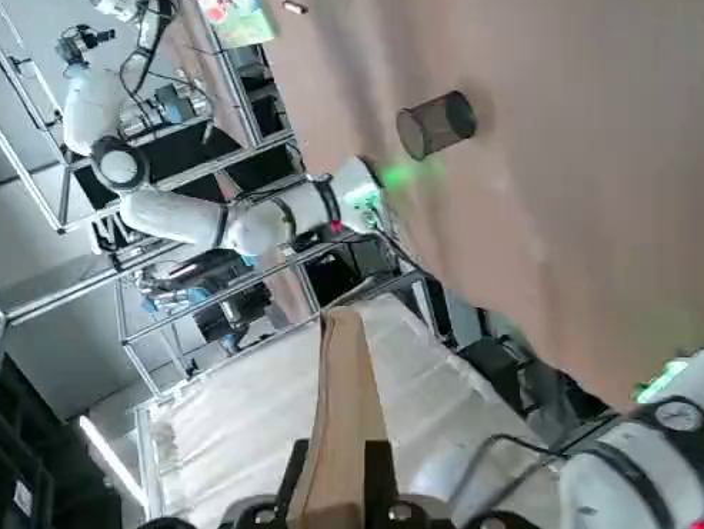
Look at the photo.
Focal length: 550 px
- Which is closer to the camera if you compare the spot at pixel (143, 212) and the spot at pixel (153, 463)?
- the spot at pixel (143, 212)
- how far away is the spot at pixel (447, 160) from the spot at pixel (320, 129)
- 0.77 m
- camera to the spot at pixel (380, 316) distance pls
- 2.30 m
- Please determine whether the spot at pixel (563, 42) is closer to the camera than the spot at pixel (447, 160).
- yes
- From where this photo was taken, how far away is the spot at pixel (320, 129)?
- 1.71 m
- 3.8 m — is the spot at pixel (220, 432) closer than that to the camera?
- yes
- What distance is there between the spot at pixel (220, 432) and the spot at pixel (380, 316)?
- 0.76 m
